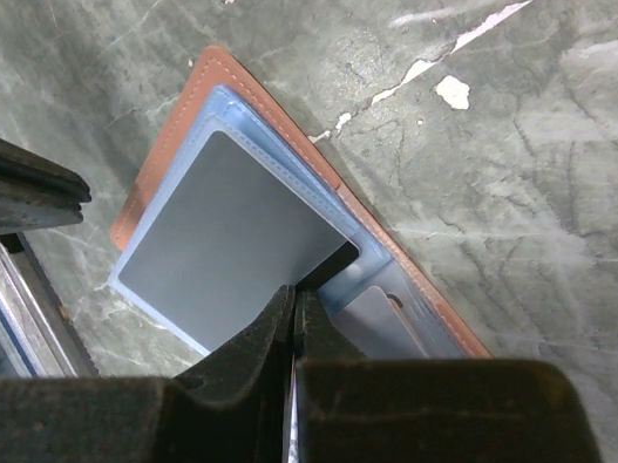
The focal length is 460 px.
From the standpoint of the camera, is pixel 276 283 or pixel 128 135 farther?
pixel 128 135

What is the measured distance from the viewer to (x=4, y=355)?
0.358 metres

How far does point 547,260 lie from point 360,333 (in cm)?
5.6

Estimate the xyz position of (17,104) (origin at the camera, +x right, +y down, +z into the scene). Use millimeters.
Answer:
(-144, -62, 228)

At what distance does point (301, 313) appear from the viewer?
0.381 feet

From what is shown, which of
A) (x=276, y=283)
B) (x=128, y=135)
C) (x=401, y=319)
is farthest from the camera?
(x=128, y=135)

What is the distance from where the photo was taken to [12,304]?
317 millimetres

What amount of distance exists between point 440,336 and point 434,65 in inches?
2.86

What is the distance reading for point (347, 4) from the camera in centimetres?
11.8

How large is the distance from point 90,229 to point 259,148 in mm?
128

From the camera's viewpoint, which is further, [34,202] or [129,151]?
[129,151]

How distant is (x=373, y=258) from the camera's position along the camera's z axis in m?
0.133

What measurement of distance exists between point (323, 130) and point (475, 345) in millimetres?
74

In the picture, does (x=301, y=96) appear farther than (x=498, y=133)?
Yes

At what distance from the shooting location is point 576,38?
93 millimetres

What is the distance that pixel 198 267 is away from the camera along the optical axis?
16.7cm

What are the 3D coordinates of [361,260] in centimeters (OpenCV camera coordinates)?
(1.5, 0.9, 13.4)

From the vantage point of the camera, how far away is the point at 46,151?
22.7cm

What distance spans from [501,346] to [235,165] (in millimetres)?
94

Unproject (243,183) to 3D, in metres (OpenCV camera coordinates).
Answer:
(-0.020, -0.015, 0.145)

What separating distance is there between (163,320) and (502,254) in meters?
0.135

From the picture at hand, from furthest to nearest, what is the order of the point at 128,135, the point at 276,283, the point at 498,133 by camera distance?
the point at 128,135 > the point at 276,283 > the point at 498,133

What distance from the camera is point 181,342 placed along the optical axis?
8.35 inches
